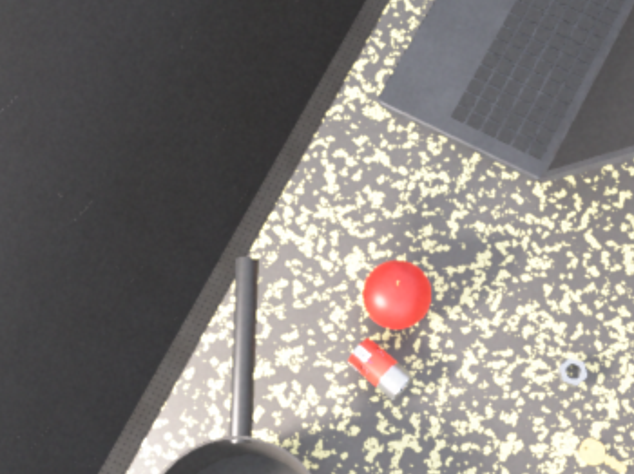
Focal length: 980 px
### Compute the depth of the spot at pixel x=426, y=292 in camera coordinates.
Approximately 980 mm.

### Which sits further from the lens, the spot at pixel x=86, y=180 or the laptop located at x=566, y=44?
The spot at pixel x=86, y=180 is the more distant one.

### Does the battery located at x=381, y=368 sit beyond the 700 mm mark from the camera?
yes

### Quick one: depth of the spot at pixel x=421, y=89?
Its depth is about 1104 mm.

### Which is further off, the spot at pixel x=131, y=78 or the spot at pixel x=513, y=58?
Looks like the spot at pixel x=131, y=78.

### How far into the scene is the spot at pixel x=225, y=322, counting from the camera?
It's roughly 1035 mm from the lens.

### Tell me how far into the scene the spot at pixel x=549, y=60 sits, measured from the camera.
Roughly 1107 mm from the viewpoint.

